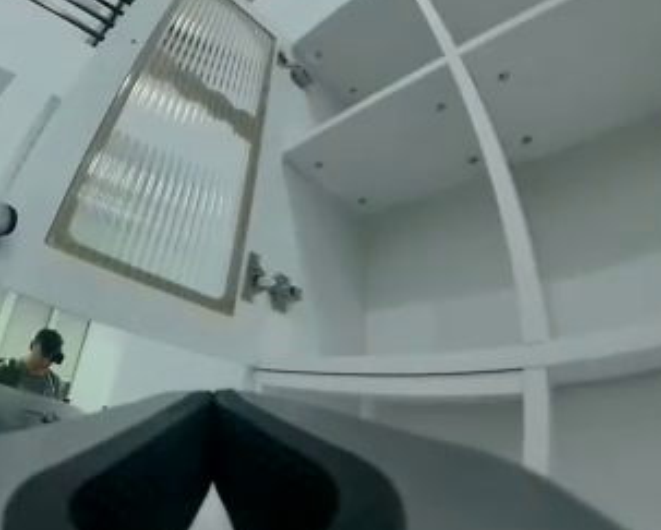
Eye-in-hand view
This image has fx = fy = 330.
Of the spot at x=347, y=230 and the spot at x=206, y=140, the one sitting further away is the spot at x=347, y=230.
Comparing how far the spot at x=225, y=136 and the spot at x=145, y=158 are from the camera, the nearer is the spot at x=145, y=158.
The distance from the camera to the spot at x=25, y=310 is 365.1cm.
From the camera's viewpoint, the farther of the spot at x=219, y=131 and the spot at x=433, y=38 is the spot at x=433, y=38.
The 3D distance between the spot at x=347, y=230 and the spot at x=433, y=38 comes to 42.9cm.
